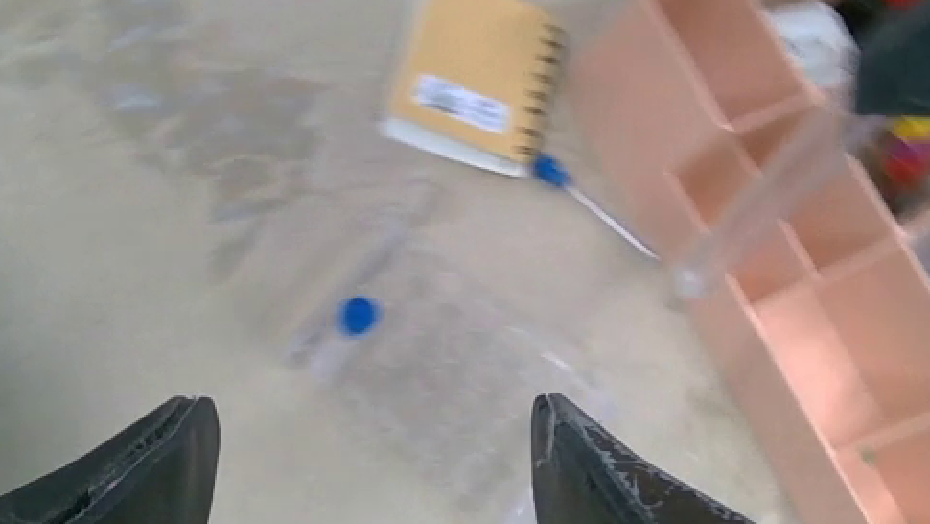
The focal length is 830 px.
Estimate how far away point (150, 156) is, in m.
0.382
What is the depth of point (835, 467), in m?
0.392
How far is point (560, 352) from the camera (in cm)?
41.4
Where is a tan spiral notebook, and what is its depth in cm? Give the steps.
Location: (484, 45)
Endpoints: (403, 51), (552, 92)
Size in pixels = sqrt((552 - 403)^2 + (92 - 51)^2) = 155 px
Actual size: about 8.4 cm
Depth = focal length * actual size / size in pixels = 830 * 8.4 / 155 = 45.0 cm
